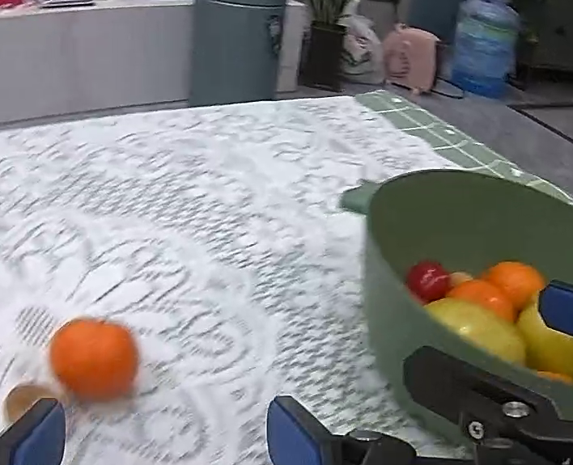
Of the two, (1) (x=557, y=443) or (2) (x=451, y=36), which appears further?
(2) (x=451, y=36)

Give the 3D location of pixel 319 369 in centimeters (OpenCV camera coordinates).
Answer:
(1.9, 7.5, 33.0)

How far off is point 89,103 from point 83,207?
1297 millimetres

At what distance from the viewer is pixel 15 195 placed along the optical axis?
43.2cm

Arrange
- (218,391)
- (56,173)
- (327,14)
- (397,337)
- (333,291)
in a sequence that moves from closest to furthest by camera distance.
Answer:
(397,337), (218,391), (333,291), (56,173), (327,14)

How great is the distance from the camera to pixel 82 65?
1549 millimetres

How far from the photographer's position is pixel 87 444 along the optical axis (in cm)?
25.8

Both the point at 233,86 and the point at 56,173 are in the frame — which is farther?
the point at 233,86

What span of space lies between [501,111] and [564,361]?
2.209 meters

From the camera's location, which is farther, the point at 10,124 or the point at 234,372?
the point at 10,124

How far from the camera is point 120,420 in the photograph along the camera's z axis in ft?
0.900

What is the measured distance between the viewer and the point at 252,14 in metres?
1.513

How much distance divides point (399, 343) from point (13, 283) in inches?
9.10

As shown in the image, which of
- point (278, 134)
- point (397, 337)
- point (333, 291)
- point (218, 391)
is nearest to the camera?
point (397, 337)

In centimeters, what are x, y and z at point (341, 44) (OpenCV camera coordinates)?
(20.9, -65.7, 206.1)

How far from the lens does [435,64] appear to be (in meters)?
2.234

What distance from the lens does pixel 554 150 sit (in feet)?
6.724

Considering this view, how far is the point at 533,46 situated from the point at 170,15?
1.821 metres

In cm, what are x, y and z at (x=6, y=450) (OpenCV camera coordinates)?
(-4.9, 3.9, 9.5)

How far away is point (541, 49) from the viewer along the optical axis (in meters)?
2.647

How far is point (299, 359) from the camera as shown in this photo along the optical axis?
33.5 cm

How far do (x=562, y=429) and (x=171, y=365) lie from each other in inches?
8.81

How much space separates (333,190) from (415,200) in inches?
6.06
